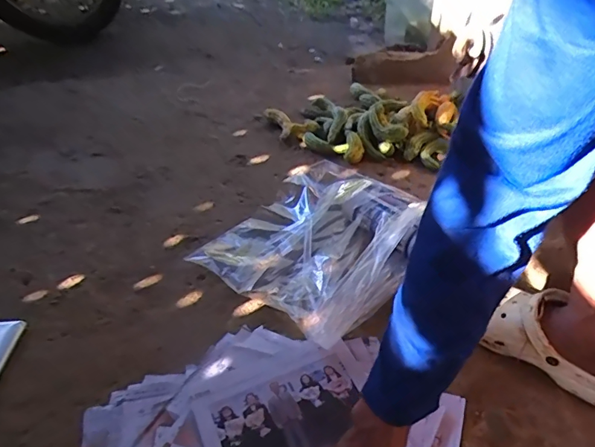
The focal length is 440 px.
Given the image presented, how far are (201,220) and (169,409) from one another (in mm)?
377

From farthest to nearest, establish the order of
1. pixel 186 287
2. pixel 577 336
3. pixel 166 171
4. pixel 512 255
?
1. pixel 166 171
2. pixel 186 287
3. pixel 577 336
4. pixel 512 255

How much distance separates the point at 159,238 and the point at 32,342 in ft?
0.813

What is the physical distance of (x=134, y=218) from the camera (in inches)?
33.21

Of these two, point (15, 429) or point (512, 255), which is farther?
point (15, 429)

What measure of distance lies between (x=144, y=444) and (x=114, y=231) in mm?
428

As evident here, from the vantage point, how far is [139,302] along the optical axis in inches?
26.57

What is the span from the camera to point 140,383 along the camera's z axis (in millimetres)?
551

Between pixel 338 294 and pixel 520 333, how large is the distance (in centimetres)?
23.5

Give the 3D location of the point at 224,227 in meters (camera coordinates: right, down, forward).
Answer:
(-0.127, 0.012, 0.817)

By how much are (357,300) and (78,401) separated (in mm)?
369

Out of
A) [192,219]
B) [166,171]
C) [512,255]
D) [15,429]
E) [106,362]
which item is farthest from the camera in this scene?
[166,171]

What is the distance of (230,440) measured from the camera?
0.482 meters

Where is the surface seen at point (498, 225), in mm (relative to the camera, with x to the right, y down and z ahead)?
(152, 2, 322)

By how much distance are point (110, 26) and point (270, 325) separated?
2091 mm

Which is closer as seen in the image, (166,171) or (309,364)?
(309,364)

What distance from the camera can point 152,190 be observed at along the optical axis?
0.915 meters

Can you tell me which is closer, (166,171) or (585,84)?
(585,84)

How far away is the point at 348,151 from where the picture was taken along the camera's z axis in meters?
0.980

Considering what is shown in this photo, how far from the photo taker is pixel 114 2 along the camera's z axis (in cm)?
229.0

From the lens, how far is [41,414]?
0.540 meters

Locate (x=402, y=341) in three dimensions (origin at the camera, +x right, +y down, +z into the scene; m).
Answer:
(0.086, 0.097, 0.346)

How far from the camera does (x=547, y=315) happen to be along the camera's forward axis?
1.624 feet
